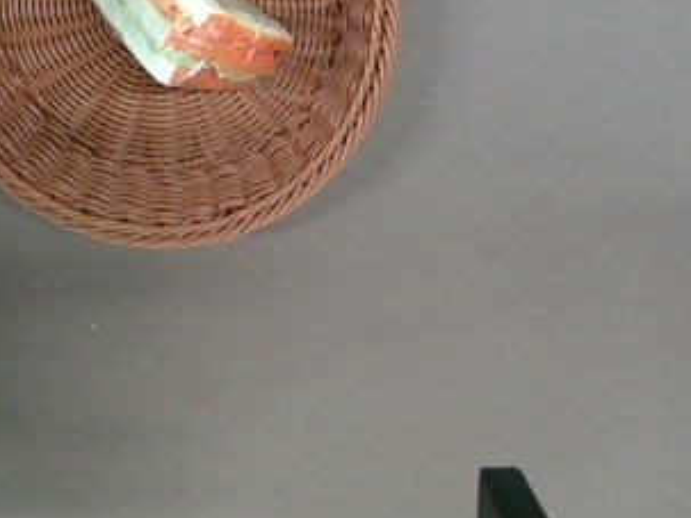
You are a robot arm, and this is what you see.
1. When you look at this photo, can you tell me which of the two, the surface at (67, 352) or the surface at (345, 158), is positioned farther away from the camera that took it?
surface at (67, 352)
2. What depth would a depth sensor at the camera report for the surface at (514, 338) in inches? Number only.
25
3. What depth would a depth sensor at the camera report for the surface at (238, 249) in inches? Number only.
24
4. Is the surface at (74, 55) or the surface at (286, 464) the nearer one?
surface at (74, 55)
5. How much distance separates the camera from the surface at (425, 201) in inches? Number only.
24
6. dist the surface at (345, 158) to the surface at (238, 249) in inches? Number only.
5
